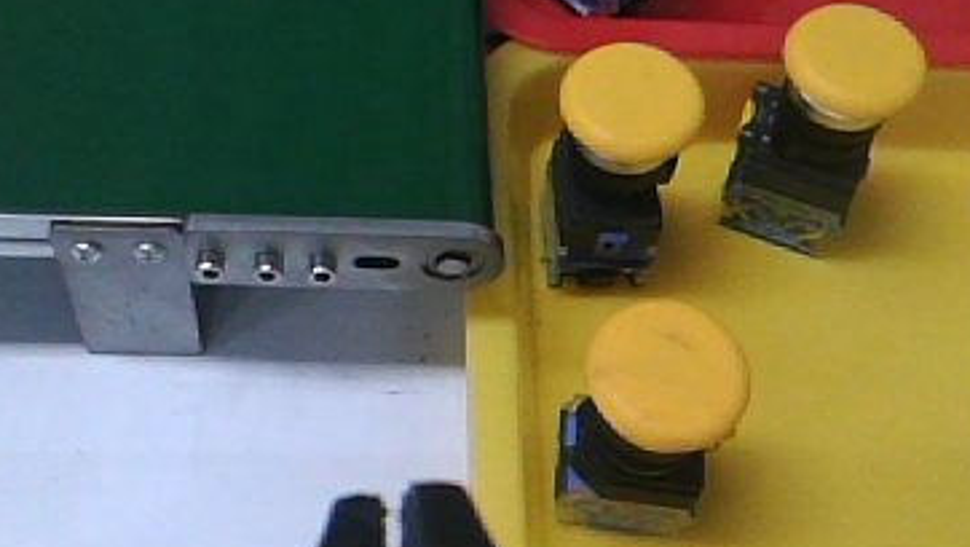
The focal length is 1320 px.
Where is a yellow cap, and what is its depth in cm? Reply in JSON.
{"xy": [665, 371], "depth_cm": 30.3}
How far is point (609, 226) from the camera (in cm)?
36.9
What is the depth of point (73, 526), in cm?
35.5
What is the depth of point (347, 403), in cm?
37.9
